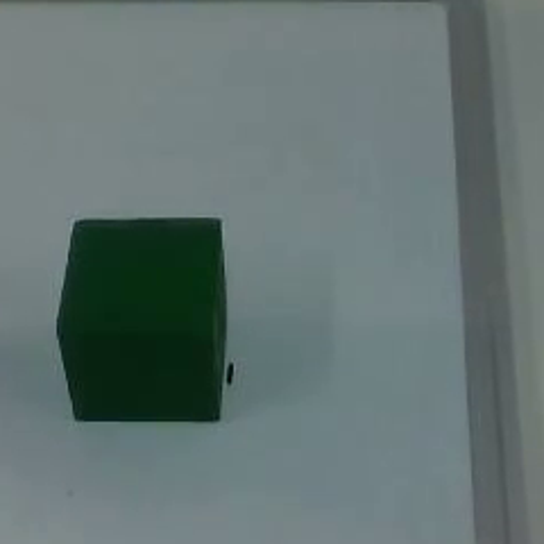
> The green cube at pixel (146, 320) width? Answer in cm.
The green cube at pixel (146, 320): about 5.2 cm.
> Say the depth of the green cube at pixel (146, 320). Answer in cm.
Roughly 42.2 cm.
